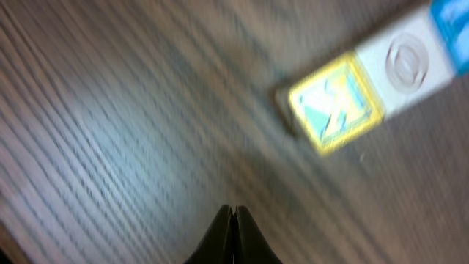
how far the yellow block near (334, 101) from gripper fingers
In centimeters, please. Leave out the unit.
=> 6.2
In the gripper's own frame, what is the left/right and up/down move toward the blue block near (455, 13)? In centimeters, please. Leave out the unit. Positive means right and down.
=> 8.2, -7.4
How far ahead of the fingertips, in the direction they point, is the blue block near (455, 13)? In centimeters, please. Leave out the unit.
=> 2.6
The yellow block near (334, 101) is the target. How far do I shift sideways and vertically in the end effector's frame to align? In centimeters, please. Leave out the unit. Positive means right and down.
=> 4.1, -4.3
